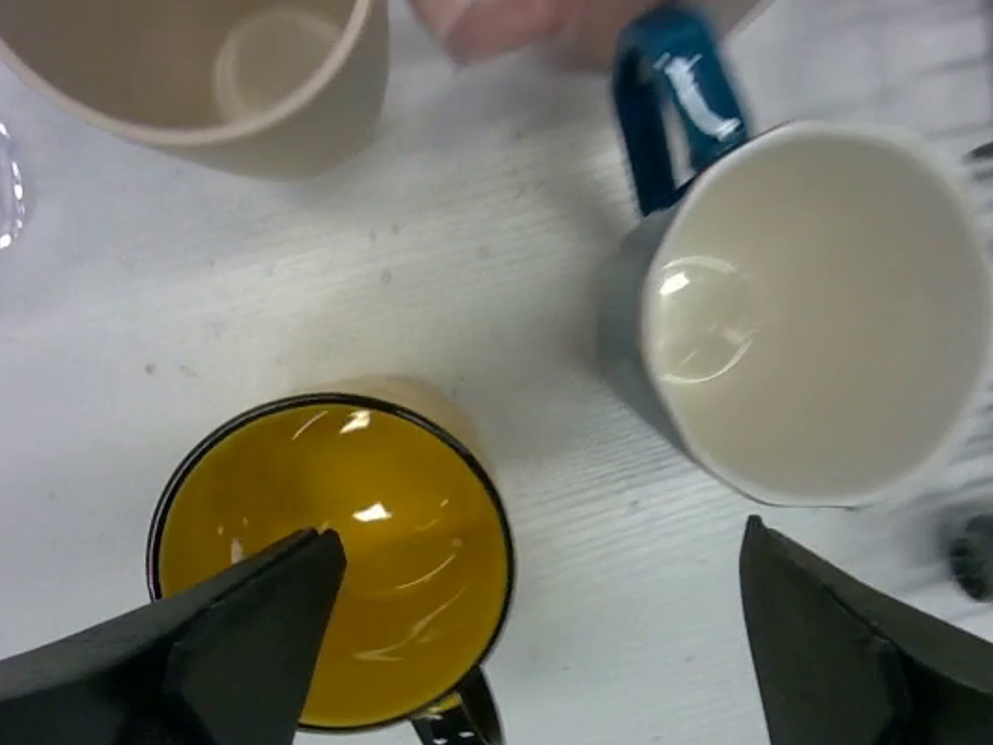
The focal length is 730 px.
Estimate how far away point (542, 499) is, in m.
0.270
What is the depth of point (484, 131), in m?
0.244
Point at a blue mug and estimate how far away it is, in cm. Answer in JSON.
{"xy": [811, 365], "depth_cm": 22.3}
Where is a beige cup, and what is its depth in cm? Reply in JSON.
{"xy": [267, 88], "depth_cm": 23.2}
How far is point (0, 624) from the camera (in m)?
0.253
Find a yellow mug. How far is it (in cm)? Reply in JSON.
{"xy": [376, 462], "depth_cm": 25.4}
